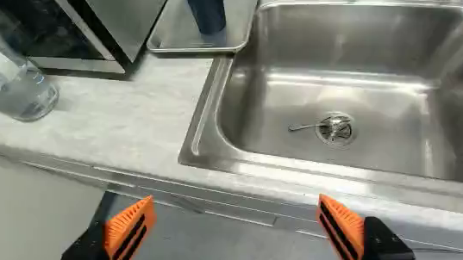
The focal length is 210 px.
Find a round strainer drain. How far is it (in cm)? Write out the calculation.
Position in the image: (335, 131)
Edges: (324, 118), (351, 141)
Apparent span = sqrt((351 - 324)^2 + (141 - 118)^2) = 35 px
Physical span: about 9.6 cm
Distance = focal length * physical span / apparent span = 210 * 9.6 / 35 = 57.6 cm
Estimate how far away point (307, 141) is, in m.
0.58
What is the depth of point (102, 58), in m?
0.42
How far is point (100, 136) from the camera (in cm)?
42.9
